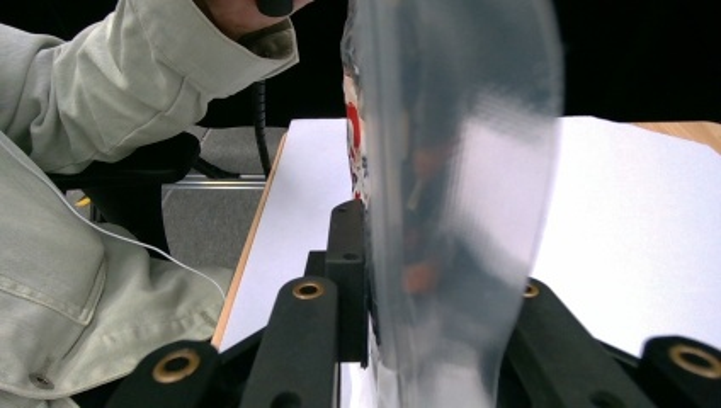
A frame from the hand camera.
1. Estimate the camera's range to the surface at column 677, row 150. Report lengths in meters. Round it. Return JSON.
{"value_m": 0.42}
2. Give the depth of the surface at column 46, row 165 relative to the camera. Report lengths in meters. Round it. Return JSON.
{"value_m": 0.38}
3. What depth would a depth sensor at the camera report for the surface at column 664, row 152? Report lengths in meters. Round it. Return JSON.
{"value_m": 0.42}
